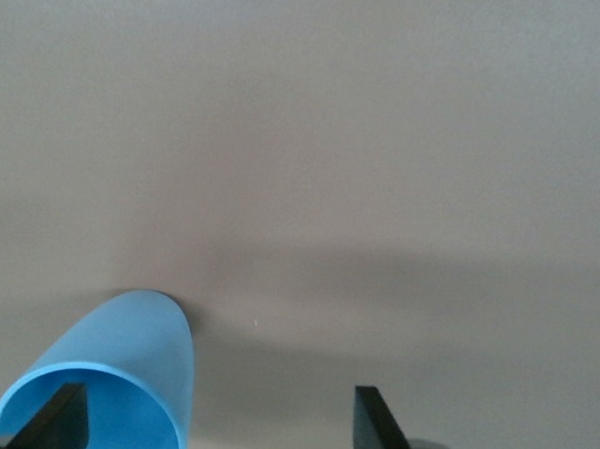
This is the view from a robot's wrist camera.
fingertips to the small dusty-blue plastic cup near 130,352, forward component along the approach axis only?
About 1.3 inches
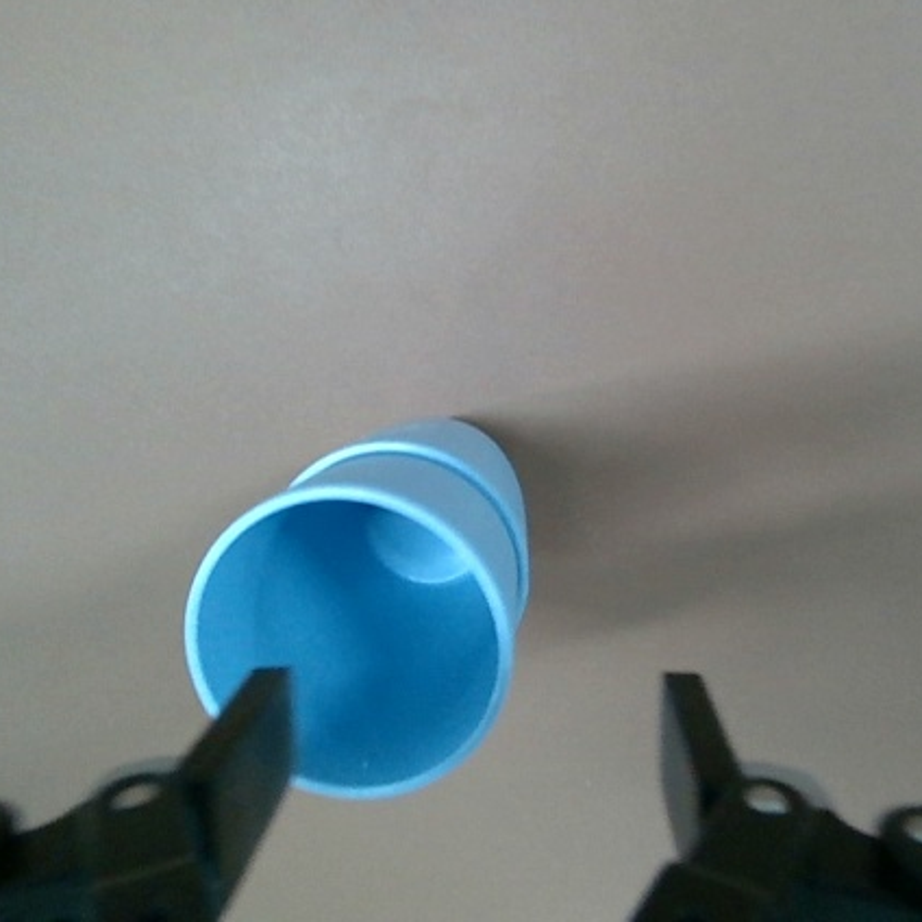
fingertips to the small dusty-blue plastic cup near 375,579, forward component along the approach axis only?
About 5.7 inches
